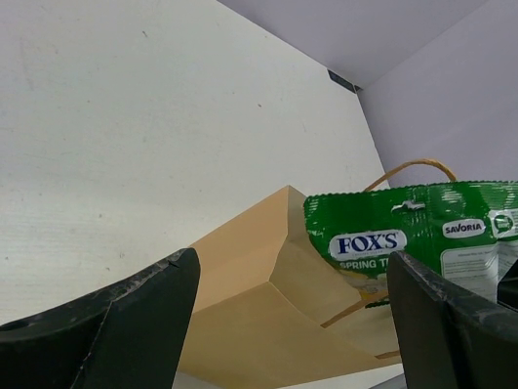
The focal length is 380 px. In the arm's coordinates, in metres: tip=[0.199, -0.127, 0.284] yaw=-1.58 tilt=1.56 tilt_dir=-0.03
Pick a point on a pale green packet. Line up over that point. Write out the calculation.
Pale green packet: pixel (466, 230)
Going straight down, the gripper lands at: (50, 381)
Offset right in the picture ≈ 0.097 m
Offset up in the picture ≈ 0.043 m
Picture right, in the arm's axes = (cos(yaw), sin(yaw)) = (cos(-1.58), sin(-1.58)) = (-0.009, -1.000)
Picture up, in the arm's axes = (-sin(yaw), cos(yaw)) = (1.000, -0.009)
Move = offset right · picture right + offset up · picture up = 0.097 · (-0.009, -1.000) + 0.043 · (1.000, -0.009) = (0.042, -0.097) m
New position = tip + move = (0.199, -0.127) + (0.042, -0.097) = (0.241, -0.224) m
Length of the move = √(0.042² + (-0.097)²) = 0.106 m
Lined up before the move (within 0.02 m)? 0.106 ≥ 0.02, so no
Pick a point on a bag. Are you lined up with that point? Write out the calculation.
Bag: pixel (278, 321)
Going straight down, the gripper lands at: (50, 381)
Offset right in the picture ≈ 0.073 m
Offset up in the picture ≈ 0.021 m
Picture right, in the arm's axes = (cos(yaw), sin(yaw)) = (cos(-1.58), sin(-1.58)) = (-0.009, -1.000)
Picture up, in the arm's axes = (-sin(yaw), cos(yaw)) = (1.000, -0.009)
Move = offset right · picture right + offset up · picture up = 0.073 · (-0.009, -1.000) + 0.021 · (1.000, -0.009) = (0.020, -0.073) m
New position = tip + move = (0.199, -0.127) + (0.020, -0.073) = (0.219, -0.200) m
Length of the move = √(0.020² + (-0.073)²) = 0.076 m
Lined up (within 0.02 m)? 0.076 ≥ 0.02, so no
